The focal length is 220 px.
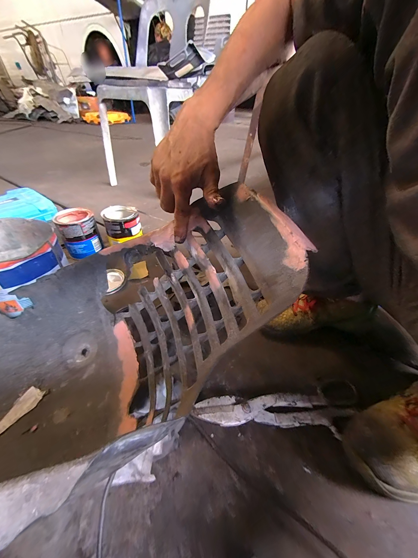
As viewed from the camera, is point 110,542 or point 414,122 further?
point 110,542

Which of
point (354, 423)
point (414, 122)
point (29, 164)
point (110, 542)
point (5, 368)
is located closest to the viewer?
point (414, 122)

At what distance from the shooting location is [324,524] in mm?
274

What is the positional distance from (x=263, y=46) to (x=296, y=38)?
38mm

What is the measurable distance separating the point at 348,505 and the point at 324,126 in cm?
47.4

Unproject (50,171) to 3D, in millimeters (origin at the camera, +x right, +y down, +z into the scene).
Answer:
(-946, -640, 1313)

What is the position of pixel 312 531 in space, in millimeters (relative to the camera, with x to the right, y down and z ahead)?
(126, 307, 268)

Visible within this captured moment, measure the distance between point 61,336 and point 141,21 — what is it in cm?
130.1

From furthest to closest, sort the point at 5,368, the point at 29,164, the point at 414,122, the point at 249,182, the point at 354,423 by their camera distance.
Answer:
the point at 29,164
the point at 249,182
the point at 5,368
the point at 354,423
the point at 414,122

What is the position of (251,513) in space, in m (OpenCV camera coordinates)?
(0.053, 0.293, 0.276)

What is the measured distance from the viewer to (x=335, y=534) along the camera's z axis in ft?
0.881

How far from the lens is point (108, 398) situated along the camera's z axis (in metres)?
0.324

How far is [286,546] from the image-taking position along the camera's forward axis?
0.844 feet

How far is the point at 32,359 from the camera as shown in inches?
14.60

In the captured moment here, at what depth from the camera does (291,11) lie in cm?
26.9

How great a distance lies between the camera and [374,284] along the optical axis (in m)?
0.375

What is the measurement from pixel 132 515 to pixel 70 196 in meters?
1.126

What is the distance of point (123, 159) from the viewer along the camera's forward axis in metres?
1.453

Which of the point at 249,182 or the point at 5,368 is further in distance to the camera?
the point at 249,182

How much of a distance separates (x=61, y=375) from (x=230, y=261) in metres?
0.334

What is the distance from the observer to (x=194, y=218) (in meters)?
0.328

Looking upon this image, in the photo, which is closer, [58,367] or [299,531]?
[299,531]

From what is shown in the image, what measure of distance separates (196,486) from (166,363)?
16.9cm
